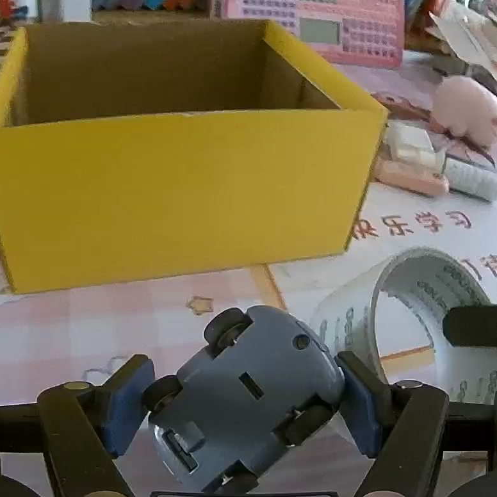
Q1. Smaller in real life: the open yellow cardboard box at (175, 184) or the blue-grey toy car? Answer in JSON.
A1. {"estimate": "blue-grey toy car"}

Q2. To move the open yellow cardboard box at (175, 184) onto the spot where the blue-grey toy car at (245, 411) is, which way and how far in camera left/right, up/down and forward/back? (Unit: centimetres) Use signs: + is right and up and forward. Answer in JSON.
A2. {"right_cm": 3.9, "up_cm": -7.8, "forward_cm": -14.3}

